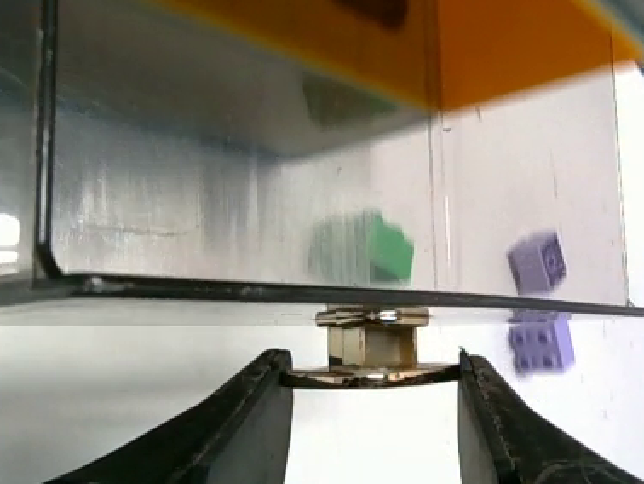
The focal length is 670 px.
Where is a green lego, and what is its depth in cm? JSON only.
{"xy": [360, 251], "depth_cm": 30.0}
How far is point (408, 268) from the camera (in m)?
0.311
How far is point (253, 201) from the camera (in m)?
0.265
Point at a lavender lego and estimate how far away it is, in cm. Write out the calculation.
Location: (537, 261)
Edge pixels: (511, 271), (562, 257)
Size in the image = √((562 − 511)² + (271 − 257)²) = 53 px
Physical size ≈ 1.7 cm
Distance = focal length × physical size ÷ size in the image = 670 × 1.7 ÷ 53 = 21.5 cm
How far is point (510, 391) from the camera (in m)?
0.118
